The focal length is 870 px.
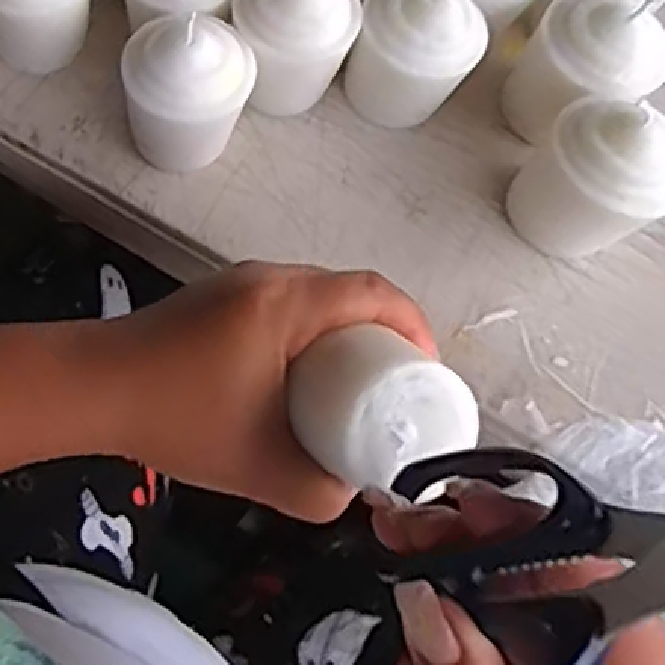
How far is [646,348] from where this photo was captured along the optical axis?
43.5cm

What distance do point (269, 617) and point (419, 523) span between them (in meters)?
0.275

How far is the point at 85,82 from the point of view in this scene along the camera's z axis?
0.411m

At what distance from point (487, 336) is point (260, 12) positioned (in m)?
0.175

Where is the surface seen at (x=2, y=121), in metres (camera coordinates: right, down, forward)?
(-0.163, -0.103, 0.403)

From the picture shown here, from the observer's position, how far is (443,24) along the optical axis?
38.8 centimetres

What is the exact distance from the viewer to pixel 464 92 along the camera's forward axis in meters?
0.459

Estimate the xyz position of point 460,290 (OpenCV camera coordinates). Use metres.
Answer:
(0.055, -0.022, 0.421)

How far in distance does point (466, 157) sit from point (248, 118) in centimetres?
10.8

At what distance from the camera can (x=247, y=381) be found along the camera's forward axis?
0.996ft

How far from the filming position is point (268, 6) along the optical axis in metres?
0.370

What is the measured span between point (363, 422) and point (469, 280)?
0.152 metres

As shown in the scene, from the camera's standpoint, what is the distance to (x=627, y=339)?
433mm

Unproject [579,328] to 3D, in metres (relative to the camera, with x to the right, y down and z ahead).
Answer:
(0.106, -0.006, 0.430)

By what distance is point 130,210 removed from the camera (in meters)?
0.402

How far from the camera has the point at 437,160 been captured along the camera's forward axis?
1.445ft

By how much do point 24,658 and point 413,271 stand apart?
23.7 centimetres
